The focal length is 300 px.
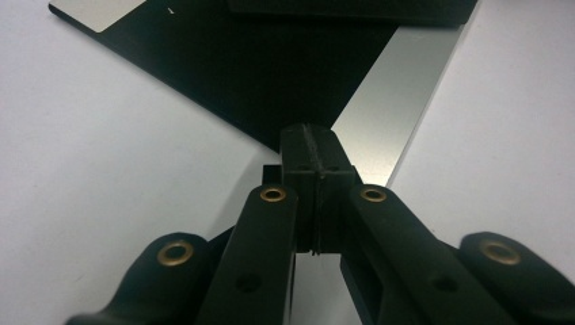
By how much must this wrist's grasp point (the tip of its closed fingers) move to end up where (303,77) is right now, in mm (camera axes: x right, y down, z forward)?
(2, -31, 15)

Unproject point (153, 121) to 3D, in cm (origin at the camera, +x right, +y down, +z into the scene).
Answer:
(-5.2, -1.6, 11.4)

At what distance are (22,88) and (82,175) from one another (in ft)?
0.153

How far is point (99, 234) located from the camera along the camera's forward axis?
0.094m

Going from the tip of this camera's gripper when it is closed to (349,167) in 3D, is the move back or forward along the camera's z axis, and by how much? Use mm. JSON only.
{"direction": "back", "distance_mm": 27}

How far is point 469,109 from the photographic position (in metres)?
0.138

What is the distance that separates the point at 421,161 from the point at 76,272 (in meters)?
0.128

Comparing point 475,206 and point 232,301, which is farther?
point 475,206

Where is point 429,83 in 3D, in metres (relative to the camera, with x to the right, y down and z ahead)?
(0.068, -0.038, 0.141)

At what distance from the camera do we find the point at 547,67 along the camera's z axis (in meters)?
0.159

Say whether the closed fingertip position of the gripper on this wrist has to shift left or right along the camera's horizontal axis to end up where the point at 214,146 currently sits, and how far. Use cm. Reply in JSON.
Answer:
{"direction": "left", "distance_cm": 3.2}

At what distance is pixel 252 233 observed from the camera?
6.1 centimetres

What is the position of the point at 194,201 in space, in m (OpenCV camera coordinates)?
(-0.032, 0.013, 0.102)

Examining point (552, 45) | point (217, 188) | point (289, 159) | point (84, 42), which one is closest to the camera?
point (289, 159)

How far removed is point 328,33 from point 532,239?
12.1 centimetres

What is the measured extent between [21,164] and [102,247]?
0.140 feet

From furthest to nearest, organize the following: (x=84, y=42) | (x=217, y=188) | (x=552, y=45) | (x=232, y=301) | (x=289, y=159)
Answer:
(x=552, y=45)
(x=84, y=42)
(x=217, y=188)
(x=289, y=159)
(x=232, y=301)

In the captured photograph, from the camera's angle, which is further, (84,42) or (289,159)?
(84,42)

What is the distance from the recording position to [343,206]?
7.6 cm

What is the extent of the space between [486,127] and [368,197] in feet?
0.316

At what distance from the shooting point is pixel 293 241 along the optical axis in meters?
0.062

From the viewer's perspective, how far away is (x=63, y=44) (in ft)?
0.407

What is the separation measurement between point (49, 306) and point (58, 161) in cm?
4.7

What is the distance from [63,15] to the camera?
13.1 cm

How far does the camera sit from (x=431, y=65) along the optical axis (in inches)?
5.79

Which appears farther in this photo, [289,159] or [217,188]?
[217,188]

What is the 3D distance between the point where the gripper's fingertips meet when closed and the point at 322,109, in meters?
0.020
